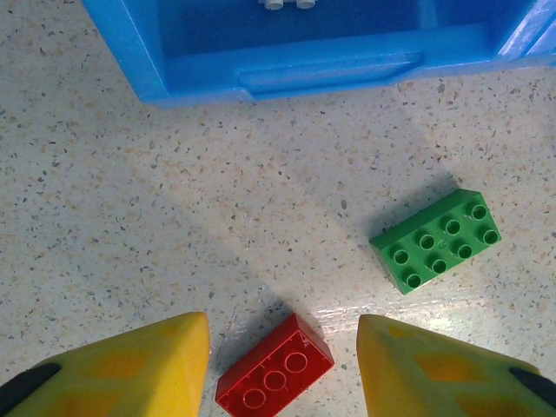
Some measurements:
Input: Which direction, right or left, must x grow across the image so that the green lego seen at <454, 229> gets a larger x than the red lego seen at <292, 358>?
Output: right
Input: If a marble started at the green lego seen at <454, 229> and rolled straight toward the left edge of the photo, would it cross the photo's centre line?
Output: yes
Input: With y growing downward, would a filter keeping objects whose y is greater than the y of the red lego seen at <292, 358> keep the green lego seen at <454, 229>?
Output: no
